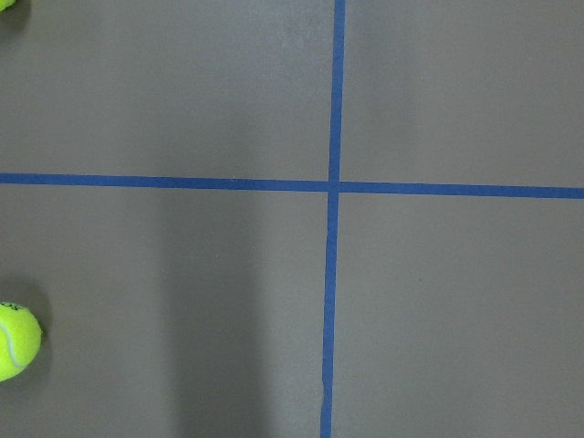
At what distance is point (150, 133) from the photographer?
15.76 inches

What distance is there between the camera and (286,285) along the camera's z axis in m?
0.398

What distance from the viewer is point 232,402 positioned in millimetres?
400

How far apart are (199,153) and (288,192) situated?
92 millimetres

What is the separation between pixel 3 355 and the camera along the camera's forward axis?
1.121 feet

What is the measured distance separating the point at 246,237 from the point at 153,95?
162 mm

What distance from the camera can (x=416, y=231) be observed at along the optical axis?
0.394 metres

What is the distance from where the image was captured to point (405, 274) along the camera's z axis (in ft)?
1.295

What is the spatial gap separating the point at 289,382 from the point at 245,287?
0.326ft

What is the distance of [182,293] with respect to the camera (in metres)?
0.400

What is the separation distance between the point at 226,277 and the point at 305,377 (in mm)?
120

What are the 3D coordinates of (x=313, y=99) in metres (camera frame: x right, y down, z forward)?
(0.020, -0.111, 0.396)

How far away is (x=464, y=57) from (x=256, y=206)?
23.8 cm

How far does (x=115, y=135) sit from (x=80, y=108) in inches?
1.69

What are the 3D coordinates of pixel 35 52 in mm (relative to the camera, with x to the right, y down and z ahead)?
(-247, -159, 403)

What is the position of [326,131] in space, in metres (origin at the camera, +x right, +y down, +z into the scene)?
(0.032, -0.081, 0.396)

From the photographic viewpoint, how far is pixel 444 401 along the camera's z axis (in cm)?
39.5

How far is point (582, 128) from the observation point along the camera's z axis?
39.0 centimetres
